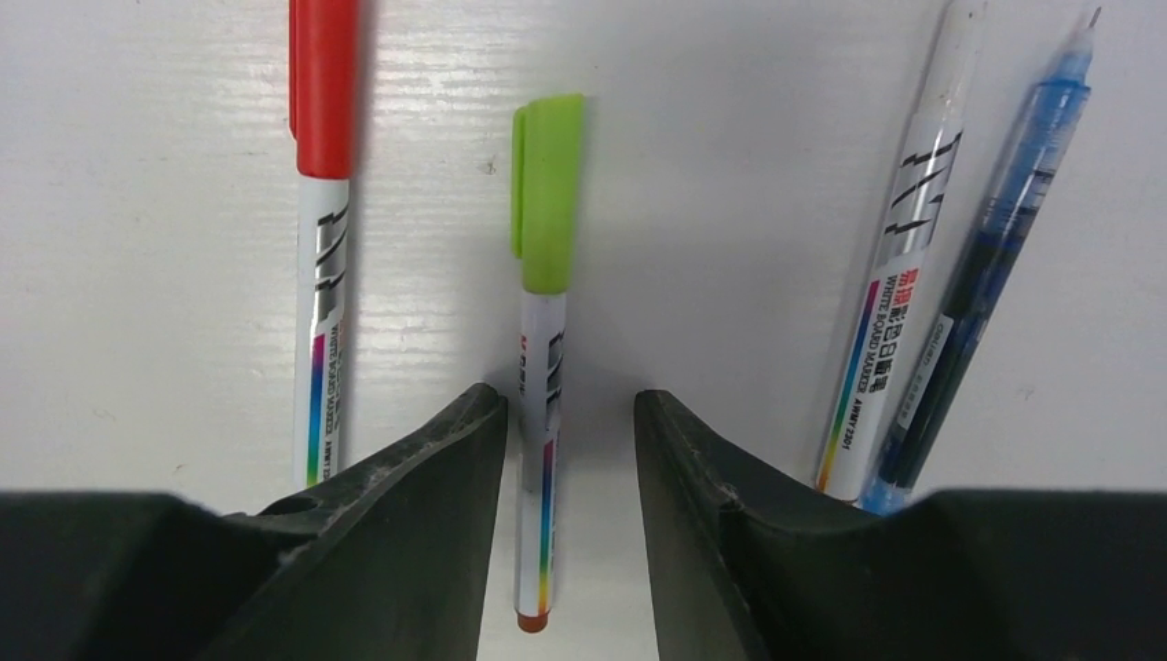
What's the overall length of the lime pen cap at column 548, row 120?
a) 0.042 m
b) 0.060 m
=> a)
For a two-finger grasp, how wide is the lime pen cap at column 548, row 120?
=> 0.014 m.
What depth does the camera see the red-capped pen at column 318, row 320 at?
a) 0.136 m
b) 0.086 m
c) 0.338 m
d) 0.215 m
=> a)
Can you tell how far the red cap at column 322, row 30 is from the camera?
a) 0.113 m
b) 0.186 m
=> a)
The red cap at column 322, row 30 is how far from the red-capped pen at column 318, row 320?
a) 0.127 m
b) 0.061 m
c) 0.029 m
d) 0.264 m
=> b)
